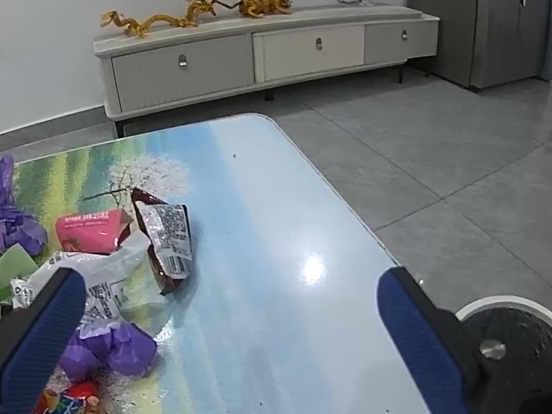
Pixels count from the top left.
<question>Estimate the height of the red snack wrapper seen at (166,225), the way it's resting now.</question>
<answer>~35 mm</answer>
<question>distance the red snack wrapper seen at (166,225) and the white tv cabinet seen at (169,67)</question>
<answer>~1242 mm</answer>
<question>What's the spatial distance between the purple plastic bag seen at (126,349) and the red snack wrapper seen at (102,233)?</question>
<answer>~113 mm</answer>
